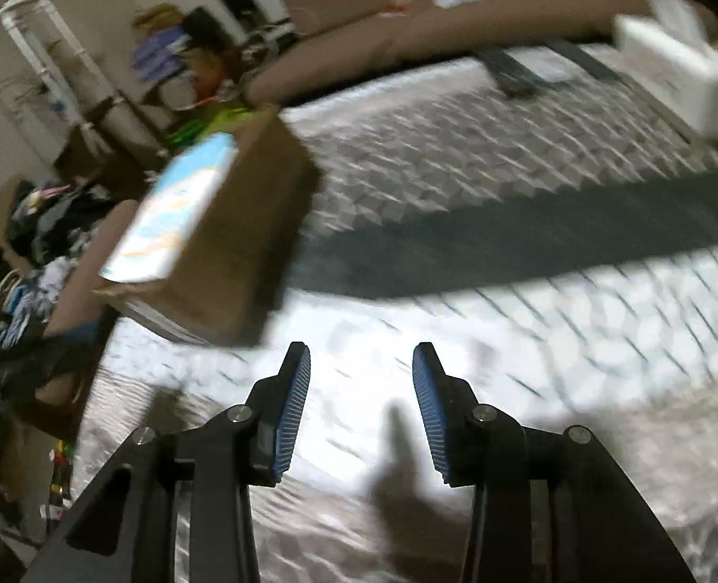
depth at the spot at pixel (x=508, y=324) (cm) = 19.9
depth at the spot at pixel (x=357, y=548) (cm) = 15.7
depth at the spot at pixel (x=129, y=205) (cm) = 83.9
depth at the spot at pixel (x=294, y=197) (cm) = 31.9
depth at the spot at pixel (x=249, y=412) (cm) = 7.6
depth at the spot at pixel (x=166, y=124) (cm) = 156.3
